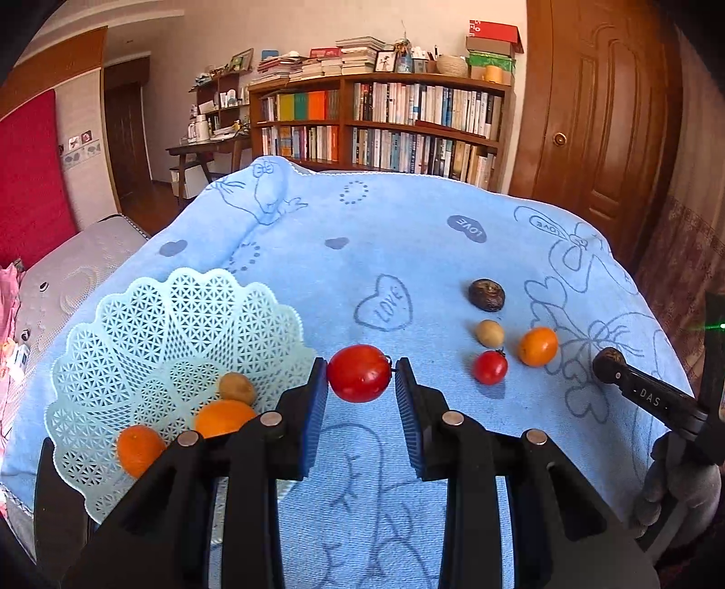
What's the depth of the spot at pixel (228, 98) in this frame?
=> Roughly 1.699 m.
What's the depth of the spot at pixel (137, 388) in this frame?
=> Roughly 0.173 m.
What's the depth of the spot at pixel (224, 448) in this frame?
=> Roughly 0.066 m.
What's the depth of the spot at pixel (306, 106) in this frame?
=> Roughly 1.413 m.
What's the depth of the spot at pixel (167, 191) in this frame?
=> Roughly 3.087 m.
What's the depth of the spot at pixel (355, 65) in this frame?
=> Roughly 1.025 m.
